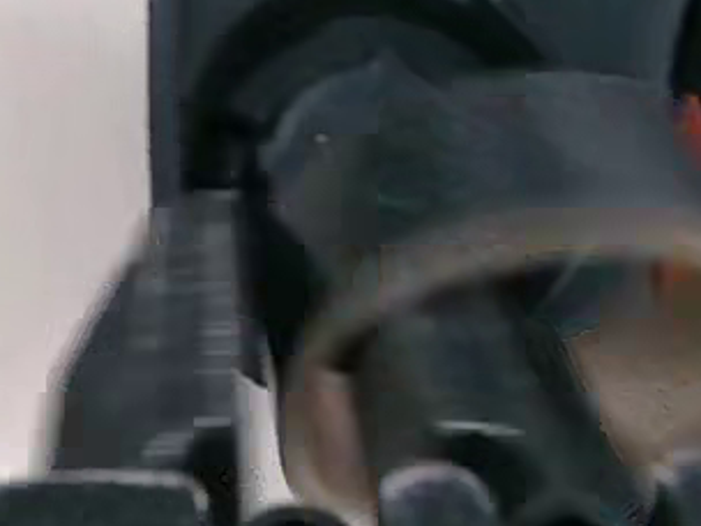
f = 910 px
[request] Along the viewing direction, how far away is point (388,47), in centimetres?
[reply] 13.5 centimetres or so.
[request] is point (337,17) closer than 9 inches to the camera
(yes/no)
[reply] yes
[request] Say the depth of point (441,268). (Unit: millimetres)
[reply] Depth: 80 millimetres.
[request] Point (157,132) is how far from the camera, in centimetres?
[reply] 13.0 centimetres, roughly.
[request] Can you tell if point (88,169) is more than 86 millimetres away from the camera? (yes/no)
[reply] yes
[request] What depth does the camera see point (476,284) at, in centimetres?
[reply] Approximately 8.3 centimetres.
